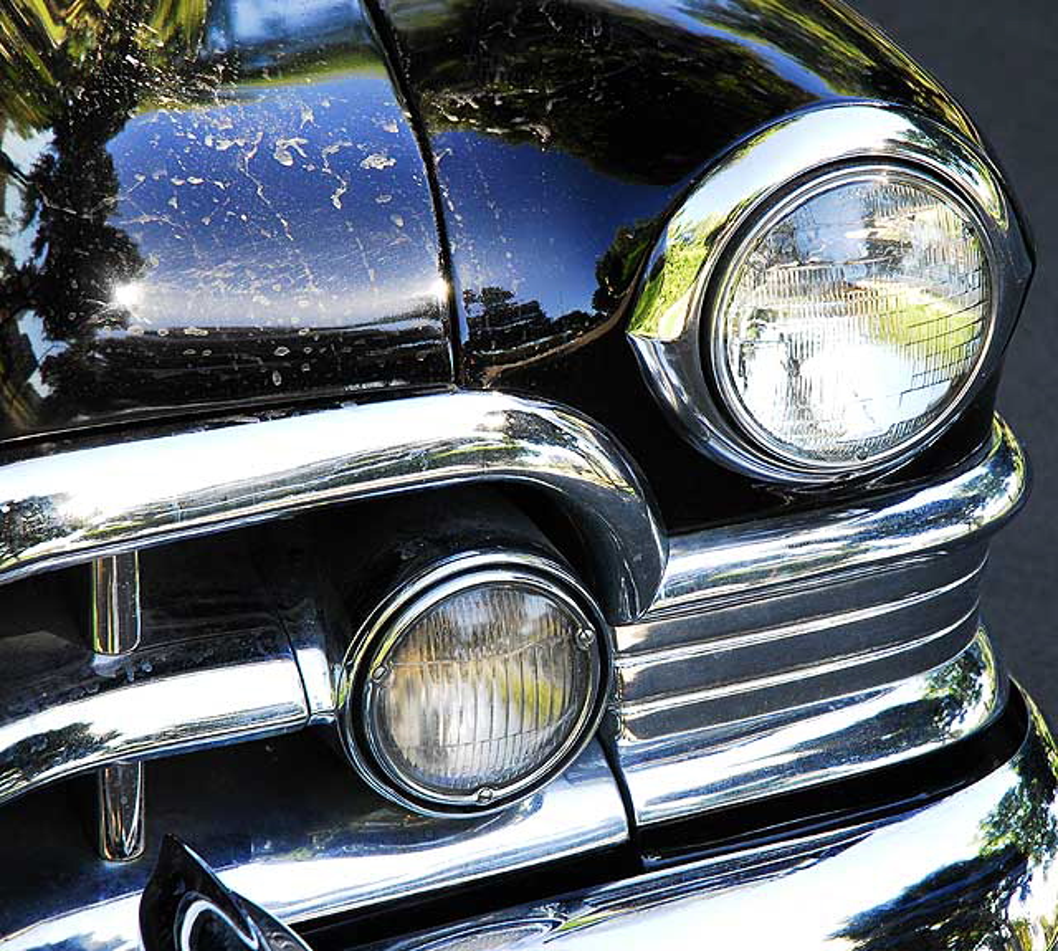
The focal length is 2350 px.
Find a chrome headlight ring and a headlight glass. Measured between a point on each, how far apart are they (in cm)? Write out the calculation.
Chrome headlight ring: pixel (754, 199), depth ≈ 124.0 cm
Headlight glass: pixel (852, 316), depth ≈ 127.3 cm
Offset in the image plane ≈ 8.2 cm
Depth offset = 127.3 - 124.0 = 3.3 cm
Straight-line distance = √(offset in the image plane² + depth offset²) = √(8.2² + 3.3²) = 8.8 cm
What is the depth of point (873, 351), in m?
1.284
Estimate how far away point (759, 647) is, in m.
1.403
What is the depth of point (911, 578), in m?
1.428
